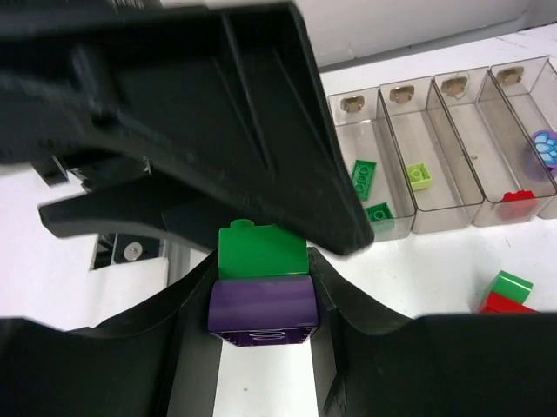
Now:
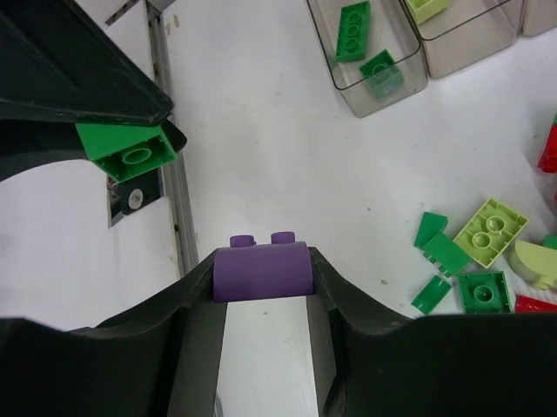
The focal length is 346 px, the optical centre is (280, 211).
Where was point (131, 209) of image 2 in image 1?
[125, 259]
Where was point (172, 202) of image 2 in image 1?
[171, 264]
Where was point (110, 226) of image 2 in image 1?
[91, 269]
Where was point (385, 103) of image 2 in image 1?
[377, 239]
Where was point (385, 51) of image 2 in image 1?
[385, 203]
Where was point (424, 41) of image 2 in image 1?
[418, 210]
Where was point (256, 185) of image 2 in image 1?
hidden
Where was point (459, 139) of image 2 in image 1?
[425, 281]
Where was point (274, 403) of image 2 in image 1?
out of view
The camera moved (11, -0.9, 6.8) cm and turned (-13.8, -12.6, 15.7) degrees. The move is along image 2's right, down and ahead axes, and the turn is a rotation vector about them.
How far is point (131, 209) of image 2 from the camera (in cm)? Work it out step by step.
Match in image 1: (125, 259)
Lens distortion: small
Without the rotation = (125, 259) rotated by (13.8, 12.6, -15.7) degrees = (216, 203)
Shift in x = 216 - 131 = 85 px
Pixels from centre = 216 - 280 = -64 px
Depth = (focal length × move right - pixels from centre × move ahead) / shift = (346 × 11 - (-64) × 6.8) / 85 = (3806 - (-435.2)) / 85 = 4241.2 / 85 = 49.9 cm
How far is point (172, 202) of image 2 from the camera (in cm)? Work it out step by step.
Match in image 1: (171, 264)
Lens distortion: small
Without the rotation = (171, 264) rotated by (13.8, 12.6, -15.7) degrees = (257, 196)
Shift in x = 257 - 172 = 85 px
Pixels from centre = 257 - 280 = -23 px
Depth = (focal length × move right - pixels from centre × move ahead) / shift = (346 × 11 - (-23) × 6.8) / 85 = (3806 - (-156.4)) / 85 = 3962.4 / 85 = 46.6 cm
